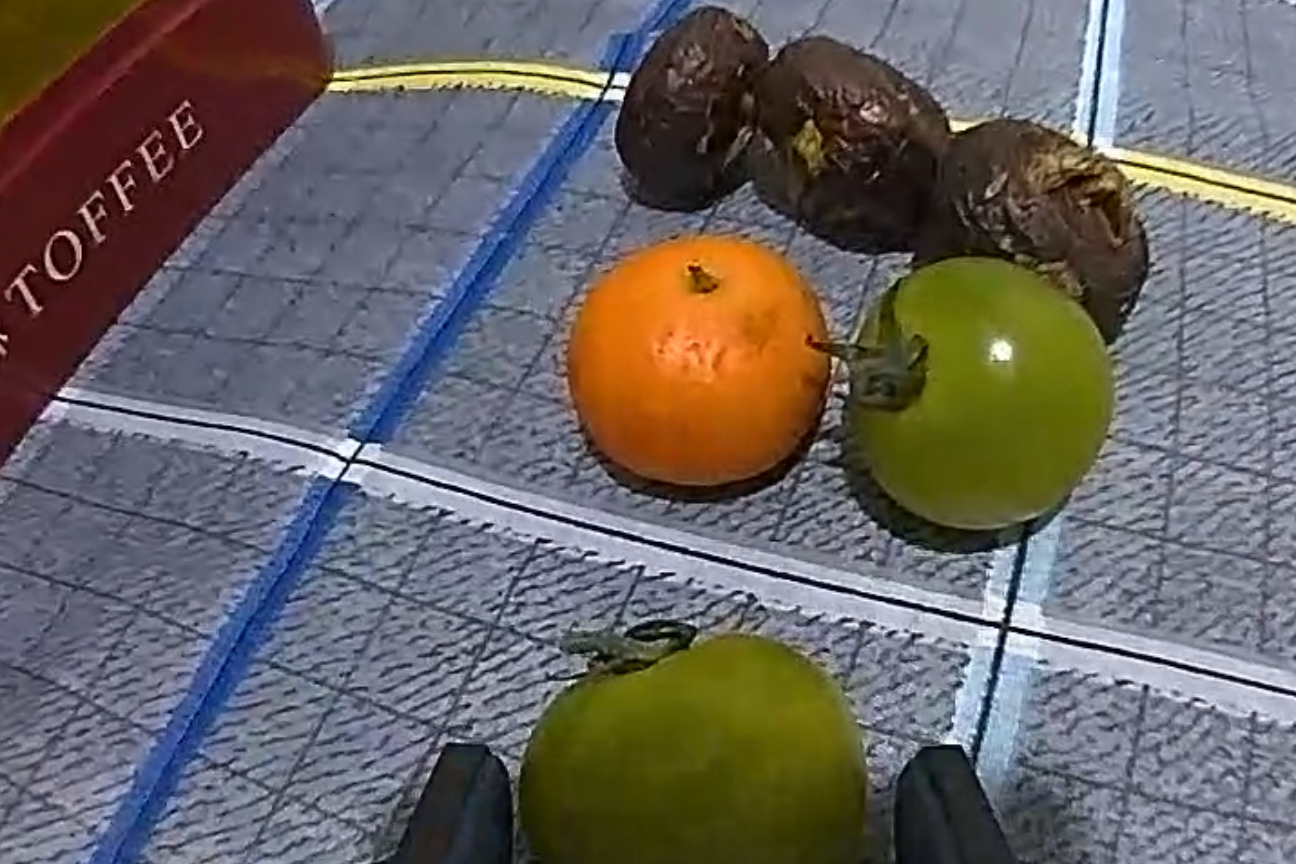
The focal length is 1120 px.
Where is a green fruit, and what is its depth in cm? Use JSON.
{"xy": [691, 792], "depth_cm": 9.9}
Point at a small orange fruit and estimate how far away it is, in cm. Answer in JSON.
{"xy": [702, 343], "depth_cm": 14.8}
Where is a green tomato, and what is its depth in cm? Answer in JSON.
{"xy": [974, 375], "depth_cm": 13.5}
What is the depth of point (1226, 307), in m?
0.18
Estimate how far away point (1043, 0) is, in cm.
24.9
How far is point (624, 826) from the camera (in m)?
0.10
